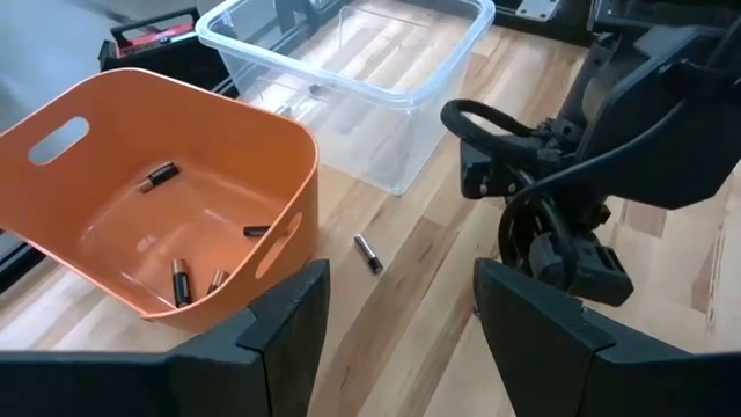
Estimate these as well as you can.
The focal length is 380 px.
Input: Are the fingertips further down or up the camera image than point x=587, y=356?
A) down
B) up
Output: B) up
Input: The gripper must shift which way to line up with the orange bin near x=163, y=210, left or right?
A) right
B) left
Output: B) left
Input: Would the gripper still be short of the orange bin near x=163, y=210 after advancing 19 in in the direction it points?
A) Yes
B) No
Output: B) No
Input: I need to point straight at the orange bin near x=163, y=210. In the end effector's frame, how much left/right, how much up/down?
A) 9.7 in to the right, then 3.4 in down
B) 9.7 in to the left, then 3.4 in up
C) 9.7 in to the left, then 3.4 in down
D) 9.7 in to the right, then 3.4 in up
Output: C) 9.7 in to the left, then 3.4 in down
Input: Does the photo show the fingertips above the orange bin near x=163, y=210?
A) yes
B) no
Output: B) no
